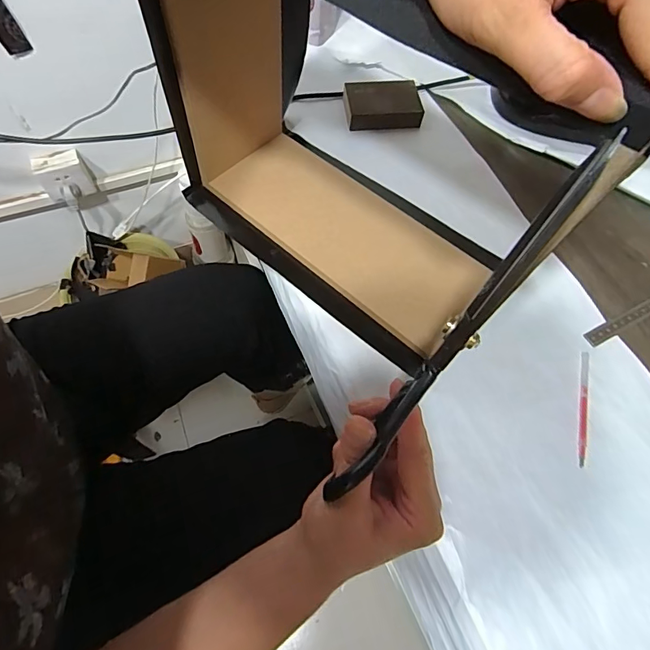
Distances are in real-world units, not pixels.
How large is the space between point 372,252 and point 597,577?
1.050 feet

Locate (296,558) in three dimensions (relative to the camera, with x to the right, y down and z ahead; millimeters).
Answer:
(-20, 154, 307)

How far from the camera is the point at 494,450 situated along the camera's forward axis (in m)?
0.39

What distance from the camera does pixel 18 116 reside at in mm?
700

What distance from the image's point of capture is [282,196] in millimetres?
475

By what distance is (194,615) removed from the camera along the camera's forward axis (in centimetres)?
32.8

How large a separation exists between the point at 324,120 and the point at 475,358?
1.198 feet

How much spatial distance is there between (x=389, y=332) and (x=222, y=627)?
0.850 ft

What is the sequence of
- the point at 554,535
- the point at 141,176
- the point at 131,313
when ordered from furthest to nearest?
1. the point at 141,176
2. the point at 131,313
3. the point at 554,535

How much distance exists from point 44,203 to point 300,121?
642 mm

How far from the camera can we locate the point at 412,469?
273mm

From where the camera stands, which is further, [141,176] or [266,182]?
[141,176]

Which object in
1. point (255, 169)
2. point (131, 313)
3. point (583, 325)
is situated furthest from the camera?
point (131, 313)

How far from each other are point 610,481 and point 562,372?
3.70 inches

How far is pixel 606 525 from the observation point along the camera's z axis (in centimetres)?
36.7

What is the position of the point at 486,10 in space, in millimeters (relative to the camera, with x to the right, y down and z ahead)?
(61, -119, 153)

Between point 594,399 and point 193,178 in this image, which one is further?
point 193,178

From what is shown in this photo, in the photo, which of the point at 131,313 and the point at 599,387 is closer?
the point at 599,387

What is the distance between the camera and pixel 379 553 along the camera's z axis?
27.1cm

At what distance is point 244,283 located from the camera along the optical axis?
0.57 m

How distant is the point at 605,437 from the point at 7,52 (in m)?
0.93

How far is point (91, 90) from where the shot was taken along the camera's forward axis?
70.9 centimetres

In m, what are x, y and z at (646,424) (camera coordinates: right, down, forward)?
(0.283, 0.084, 0.405)
